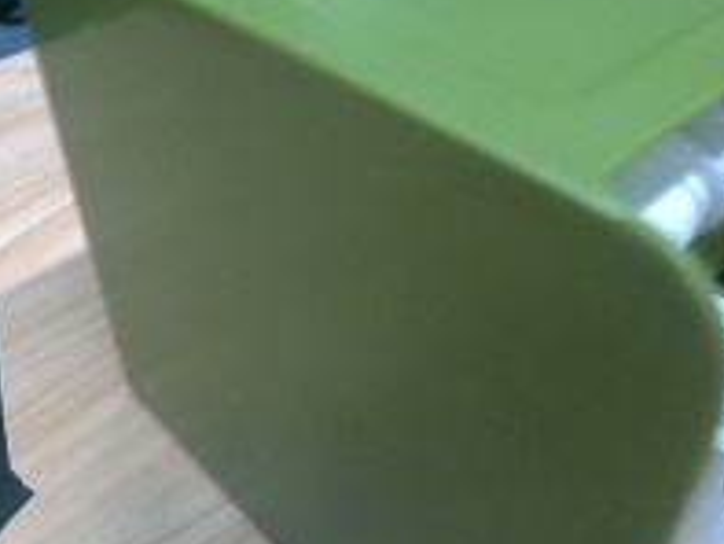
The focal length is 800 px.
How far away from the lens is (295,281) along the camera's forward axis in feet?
0.381

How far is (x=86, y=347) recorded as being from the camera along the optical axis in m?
0.230

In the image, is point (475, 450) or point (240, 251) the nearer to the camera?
point (475, 450)

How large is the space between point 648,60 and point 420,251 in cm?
3.3

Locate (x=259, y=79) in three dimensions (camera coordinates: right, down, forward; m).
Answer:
(-0.013, -0.024, 0.100)

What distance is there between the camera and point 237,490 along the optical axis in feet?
0.607

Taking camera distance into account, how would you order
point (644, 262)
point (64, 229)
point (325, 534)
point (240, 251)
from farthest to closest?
point (64, 229), point (325, 534), point (240, 251), point (644, 262)

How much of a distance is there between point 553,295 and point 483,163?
15 millimetres

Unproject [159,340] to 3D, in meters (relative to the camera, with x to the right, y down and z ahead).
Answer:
(-0.045, 0.015, 0.173)

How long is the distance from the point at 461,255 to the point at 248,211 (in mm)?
41

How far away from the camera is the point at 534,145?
7.8cm

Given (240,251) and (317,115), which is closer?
(317,115)

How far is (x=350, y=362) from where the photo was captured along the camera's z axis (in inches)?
4.53

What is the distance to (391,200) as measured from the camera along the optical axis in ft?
0.300

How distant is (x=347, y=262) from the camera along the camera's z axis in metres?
0.104

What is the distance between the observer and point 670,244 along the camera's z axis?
69mm

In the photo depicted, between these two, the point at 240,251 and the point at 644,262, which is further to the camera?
the point at 240,251

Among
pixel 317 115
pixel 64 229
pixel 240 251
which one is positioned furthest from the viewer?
pixel 64 229

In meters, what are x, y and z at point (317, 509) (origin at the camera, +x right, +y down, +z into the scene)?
(-0.009, 0.046, 0.151)

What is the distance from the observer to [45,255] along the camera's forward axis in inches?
10.24

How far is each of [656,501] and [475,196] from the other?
36mm

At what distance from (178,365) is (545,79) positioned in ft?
0.360
